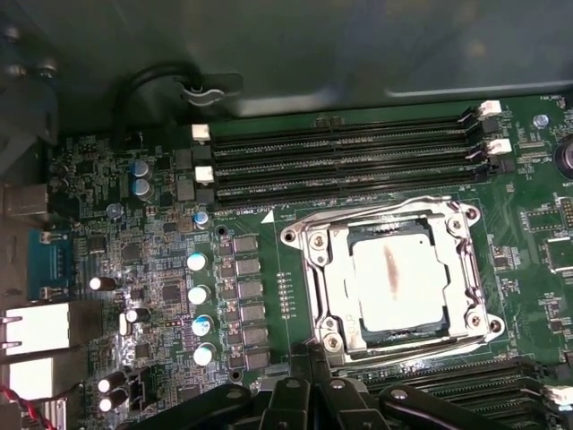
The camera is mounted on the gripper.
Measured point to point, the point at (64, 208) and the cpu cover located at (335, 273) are 12.6 cm apart.
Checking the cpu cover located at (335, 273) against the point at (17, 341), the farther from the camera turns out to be the cpu cover located at (335, 273).
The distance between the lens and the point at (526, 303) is 17.5 cm.
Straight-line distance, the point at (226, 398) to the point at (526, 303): 15.7 cm.
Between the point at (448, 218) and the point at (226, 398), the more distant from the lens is the point at (448, 218).
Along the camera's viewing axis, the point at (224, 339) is 16.2 cm out.
